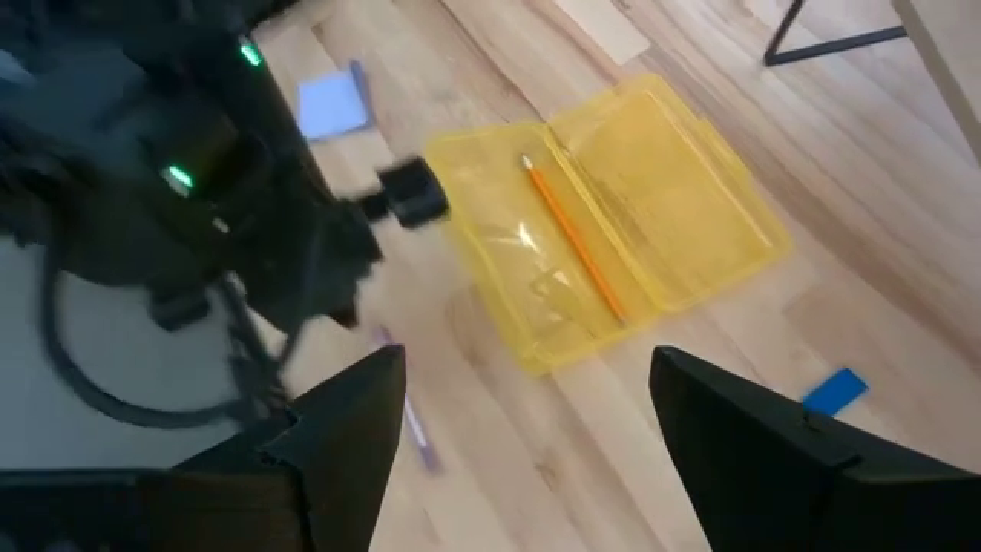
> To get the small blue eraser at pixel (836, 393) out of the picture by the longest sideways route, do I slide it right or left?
left
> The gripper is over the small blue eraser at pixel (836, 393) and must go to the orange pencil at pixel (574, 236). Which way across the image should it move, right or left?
left
